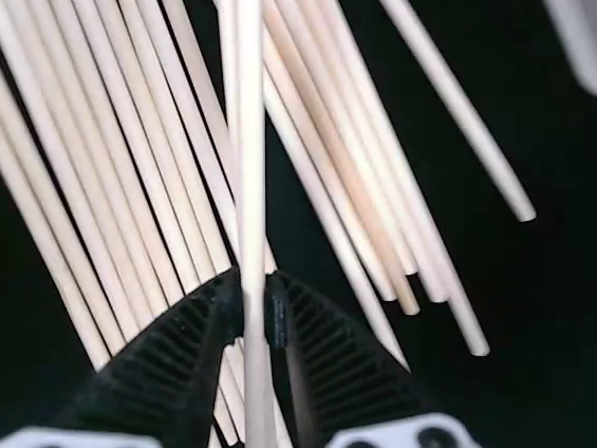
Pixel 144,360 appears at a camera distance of 10 centimetres.
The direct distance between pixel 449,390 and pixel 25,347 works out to 15 centimetres.
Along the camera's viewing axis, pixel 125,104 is 15 centimetres out.
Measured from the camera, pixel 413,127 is 17 centimetres away.
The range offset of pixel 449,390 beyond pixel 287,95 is 3 centimetres.
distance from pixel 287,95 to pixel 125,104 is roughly 5 centimetres
